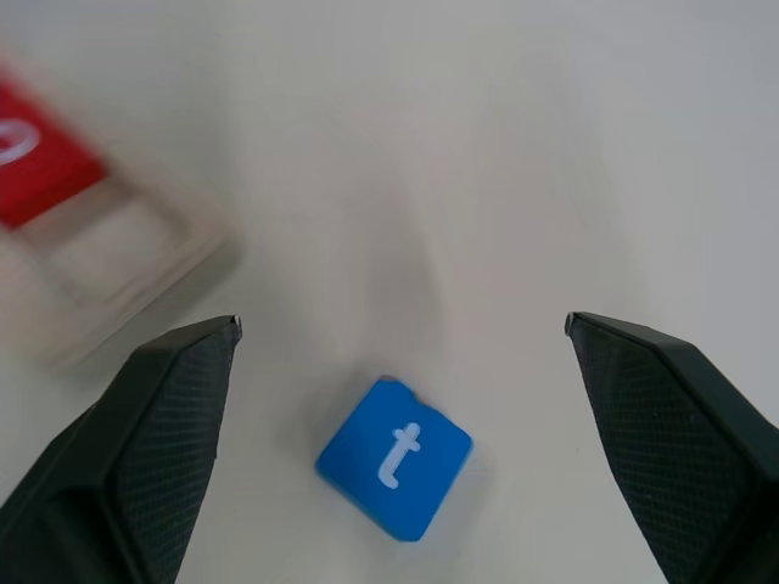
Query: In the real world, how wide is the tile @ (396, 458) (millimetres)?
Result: 33
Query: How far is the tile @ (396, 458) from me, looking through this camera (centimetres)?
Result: 13
